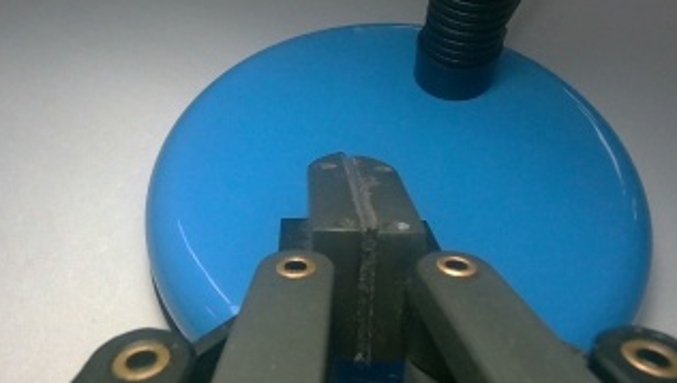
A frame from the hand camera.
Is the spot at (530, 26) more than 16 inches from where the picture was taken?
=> no
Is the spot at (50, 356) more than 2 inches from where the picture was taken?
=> yes
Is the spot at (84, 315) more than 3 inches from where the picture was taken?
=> yes
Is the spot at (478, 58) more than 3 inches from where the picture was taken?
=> yes
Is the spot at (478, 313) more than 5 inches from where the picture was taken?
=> no
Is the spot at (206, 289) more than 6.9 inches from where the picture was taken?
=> no
